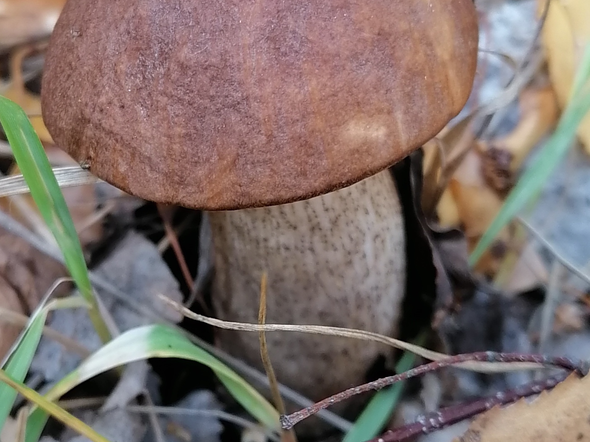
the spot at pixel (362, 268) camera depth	22 cm
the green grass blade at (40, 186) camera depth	19 cm
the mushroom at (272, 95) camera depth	16 cm
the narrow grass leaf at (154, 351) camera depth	19 cm
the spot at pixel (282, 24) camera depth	16 cm
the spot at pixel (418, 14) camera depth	17 cm
